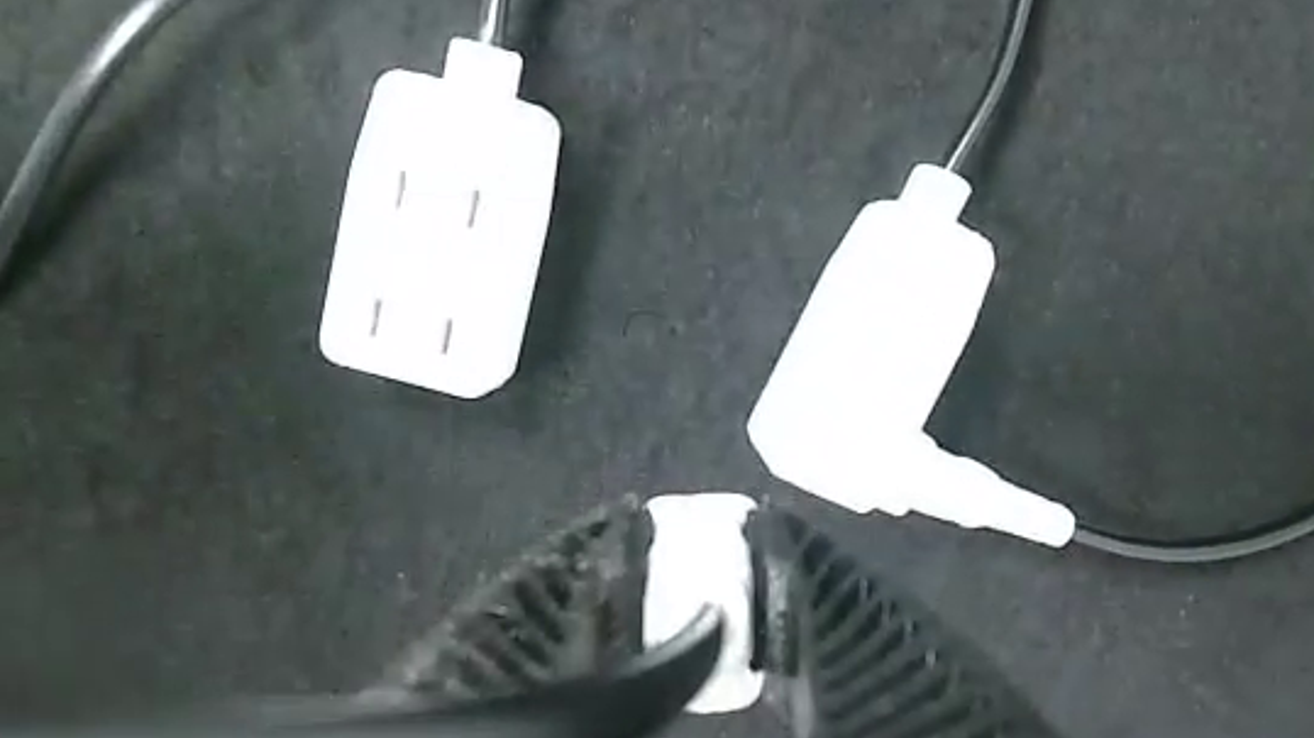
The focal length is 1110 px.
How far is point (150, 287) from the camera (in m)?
0.196
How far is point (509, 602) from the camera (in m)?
0.111
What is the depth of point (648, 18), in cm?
19.2
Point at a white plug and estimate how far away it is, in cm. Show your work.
Pixel: (450, 186)
Endpoints: (410, 381), (481, 44)
Size in pixels = sqrt((481 - 410)^2 + (381 - 44)^2) = 344 px
Real size ≈ 5.5 cm
Distance from the camera = focal length * real size / size in pixels = 1110 * 5.5 / 344 = 17.7 cm
